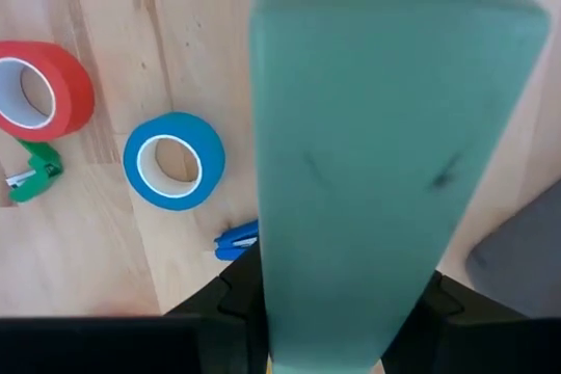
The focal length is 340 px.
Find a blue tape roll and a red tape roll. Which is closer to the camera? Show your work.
Blue tape roll: pixel (175, 195), depth ≈ 22.0 cm
Red tape roll: pixel (4, 57), depth ≈ 19.2 cm
Compare the depths: 19.2 < 22.0
Closer to the camera: red tape roll
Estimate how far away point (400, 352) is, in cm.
7.4
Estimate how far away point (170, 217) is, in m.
0.26
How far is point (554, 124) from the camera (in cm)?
21.1
